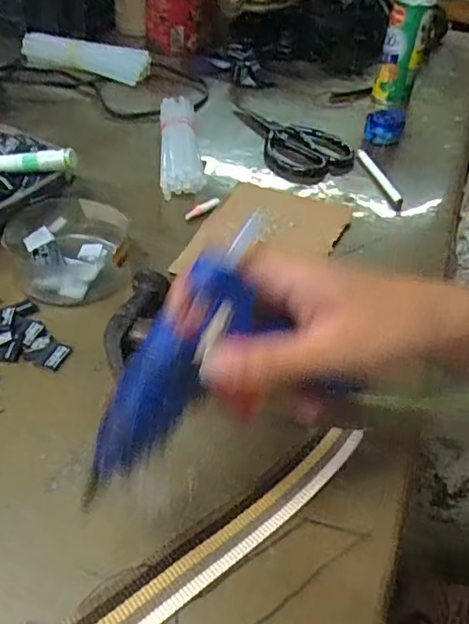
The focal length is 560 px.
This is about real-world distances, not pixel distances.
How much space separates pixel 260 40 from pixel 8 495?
78.4 cm

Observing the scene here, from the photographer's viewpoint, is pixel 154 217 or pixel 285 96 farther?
pixel 285 96

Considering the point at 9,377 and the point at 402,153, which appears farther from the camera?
the point at 402,153

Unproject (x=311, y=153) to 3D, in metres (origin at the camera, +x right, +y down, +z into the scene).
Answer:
(0.089, -0.184, 0.664)

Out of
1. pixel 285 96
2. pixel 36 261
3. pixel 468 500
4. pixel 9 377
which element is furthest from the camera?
pixel 285 96

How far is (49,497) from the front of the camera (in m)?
0.326

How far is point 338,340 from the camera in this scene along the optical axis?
9.65 inches

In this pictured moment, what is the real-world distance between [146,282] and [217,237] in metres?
0.114

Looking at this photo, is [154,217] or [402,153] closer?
[154,217]

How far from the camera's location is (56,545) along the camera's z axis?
1.001ft

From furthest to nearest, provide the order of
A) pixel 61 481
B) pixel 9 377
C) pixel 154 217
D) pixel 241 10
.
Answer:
pixel 241 10, pixel 154 217, pixel 9 377, pixel 61 481

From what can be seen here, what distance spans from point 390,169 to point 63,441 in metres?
0.681

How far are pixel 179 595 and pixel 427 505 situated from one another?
55.1 centimetres

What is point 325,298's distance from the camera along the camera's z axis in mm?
249

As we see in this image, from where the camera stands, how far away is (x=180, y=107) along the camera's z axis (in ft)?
2.212

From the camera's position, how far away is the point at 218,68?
84.8 centimetres

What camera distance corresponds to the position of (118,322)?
0.405 m

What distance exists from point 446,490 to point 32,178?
2.009ft

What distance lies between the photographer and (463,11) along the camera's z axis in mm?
1117

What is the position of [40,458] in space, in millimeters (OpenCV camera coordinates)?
(-120, 91, 343)

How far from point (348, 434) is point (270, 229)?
0.821ft

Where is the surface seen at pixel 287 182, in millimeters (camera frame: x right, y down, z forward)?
(58, -142, 630)

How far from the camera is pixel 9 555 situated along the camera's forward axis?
299mm
